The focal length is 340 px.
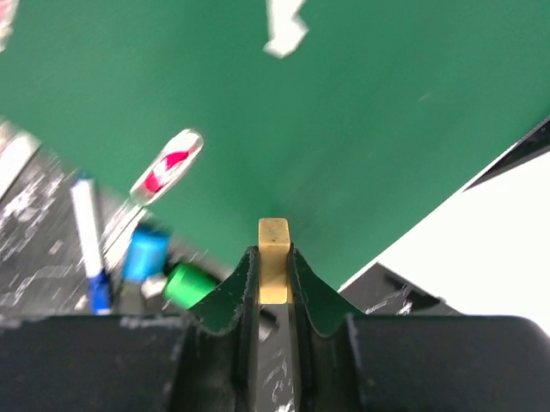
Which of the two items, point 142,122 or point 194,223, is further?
point 194,223

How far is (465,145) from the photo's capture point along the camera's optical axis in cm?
15.9

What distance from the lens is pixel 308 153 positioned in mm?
152

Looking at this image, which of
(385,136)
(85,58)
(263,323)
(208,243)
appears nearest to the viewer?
(85,58)

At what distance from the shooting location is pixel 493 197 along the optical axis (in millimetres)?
186

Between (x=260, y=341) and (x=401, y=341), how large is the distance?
285 millimetres

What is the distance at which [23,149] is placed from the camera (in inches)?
7.94

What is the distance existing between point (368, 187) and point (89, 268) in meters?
0.20

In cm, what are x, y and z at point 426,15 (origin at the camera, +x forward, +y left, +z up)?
(12.7, -5.7, 7.5)

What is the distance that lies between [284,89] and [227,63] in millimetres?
25

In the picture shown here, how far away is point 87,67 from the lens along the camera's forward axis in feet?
0.41

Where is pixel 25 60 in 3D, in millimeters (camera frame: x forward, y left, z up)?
(124, 94, 56)

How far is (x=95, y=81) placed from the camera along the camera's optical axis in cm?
12.9

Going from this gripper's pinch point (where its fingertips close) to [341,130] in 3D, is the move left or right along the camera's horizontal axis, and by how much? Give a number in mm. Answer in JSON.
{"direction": "right", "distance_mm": 30}

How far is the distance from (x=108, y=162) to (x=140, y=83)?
39mm

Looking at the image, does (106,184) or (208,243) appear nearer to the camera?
(106,184)

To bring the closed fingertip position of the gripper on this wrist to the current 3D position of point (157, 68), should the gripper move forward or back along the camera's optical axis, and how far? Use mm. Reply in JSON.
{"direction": "back", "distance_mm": 21}

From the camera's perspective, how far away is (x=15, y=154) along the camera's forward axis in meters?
0.20

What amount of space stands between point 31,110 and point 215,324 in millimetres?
125

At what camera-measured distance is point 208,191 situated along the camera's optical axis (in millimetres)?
159

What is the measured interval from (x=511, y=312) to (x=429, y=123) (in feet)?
0.74

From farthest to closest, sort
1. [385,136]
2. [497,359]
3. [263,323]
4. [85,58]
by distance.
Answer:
[263,323], [385,136], [85,58], [497,359]

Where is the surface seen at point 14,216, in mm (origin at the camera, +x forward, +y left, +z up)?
(221, 176, -5)

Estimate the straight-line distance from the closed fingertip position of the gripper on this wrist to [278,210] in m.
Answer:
0.03

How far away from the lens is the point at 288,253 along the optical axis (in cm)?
13.6

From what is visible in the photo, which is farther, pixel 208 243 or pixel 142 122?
pixel 208 243

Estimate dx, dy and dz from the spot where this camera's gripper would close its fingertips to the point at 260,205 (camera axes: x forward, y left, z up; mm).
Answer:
(16, 7, 21)
